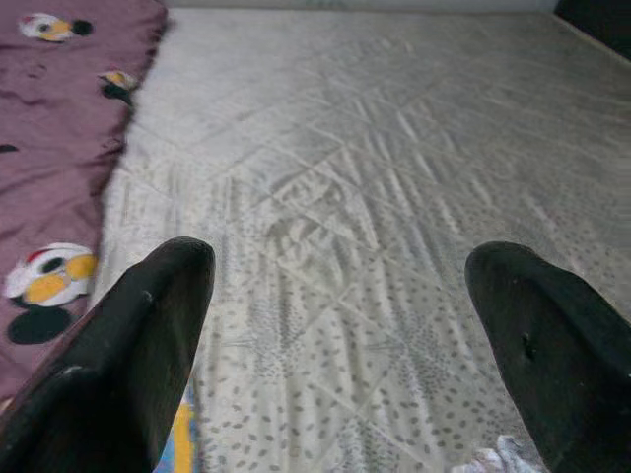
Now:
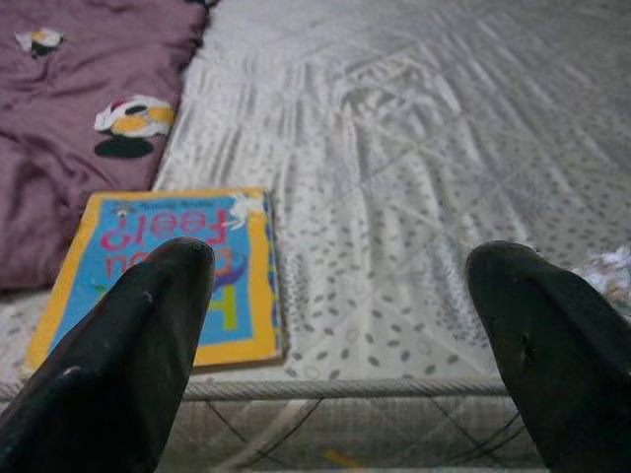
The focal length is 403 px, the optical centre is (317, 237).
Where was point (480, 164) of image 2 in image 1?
[392, 320]
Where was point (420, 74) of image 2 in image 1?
[342, 193]
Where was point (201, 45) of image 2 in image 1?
[124, 150]
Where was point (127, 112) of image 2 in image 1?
[43, 270]
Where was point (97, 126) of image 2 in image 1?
[8, 293]
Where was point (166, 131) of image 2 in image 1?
[85, 288]
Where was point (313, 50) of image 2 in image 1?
[239, 159]
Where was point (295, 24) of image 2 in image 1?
[221, 118]
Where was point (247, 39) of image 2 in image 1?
[172, 141]
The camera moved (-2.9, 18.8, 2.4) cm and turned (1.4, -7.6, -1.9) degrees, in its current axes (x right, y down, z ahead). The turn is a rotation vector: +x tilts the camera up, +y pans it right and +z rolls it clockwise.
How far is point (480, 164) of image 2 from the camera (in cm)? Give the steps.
In image 1: (392, 320)
Lens distortion: small
Without the rotation = (392, 320) rotated by (-1.4, 7.6, 1.9) degrees = (447, 337)
Disparity in y = 337 - 164 = 173 px
Pixels from centre = 337 - 237 = 100 px
Depth = (focal length * move down - pixels from centre * move ahead) / disparity = (403 * 18.8 - 100 * 2.4) / 173 = (7576.4 - 240) / 173 = 7336.4 / 173 = 42.4 cm
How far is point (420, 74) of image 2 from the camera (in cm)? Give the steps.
In image 1: (342, 193)
Lens distortion: small
Without the rotation = (342, 193) rotated by (-1.4, 7.6, 1.9) degrees = (398, 204)
Disparity in y = 204 - 74 = 130 px
Pixels from centre = 204 - 237 = -33 px
Depth = (focal length * move down - pixels from centre * move ahead) / disparity = (403 * 18.8 - (-33) * 2.4) / 130 = (7576.4 - (-79.2)) / 130 = 7655.6 / 130 = 58.9 cm
